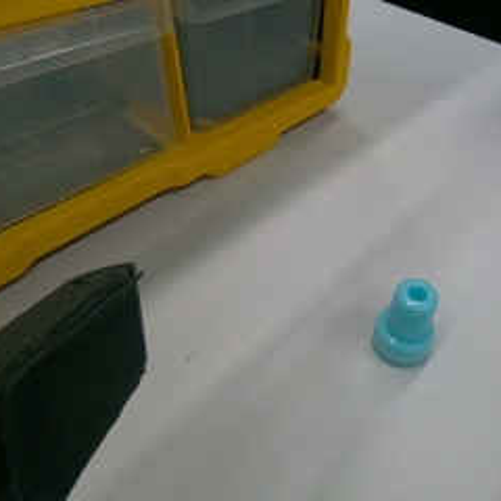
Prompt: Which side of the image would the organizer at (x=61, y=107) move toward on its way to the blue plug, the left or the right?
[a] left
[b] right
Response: [b]

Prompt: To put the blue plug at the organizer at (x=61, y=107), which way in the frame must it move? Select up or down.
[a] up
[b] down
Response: [a]

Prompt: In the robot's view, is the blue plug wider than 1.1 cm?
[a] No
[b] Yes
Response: [b]

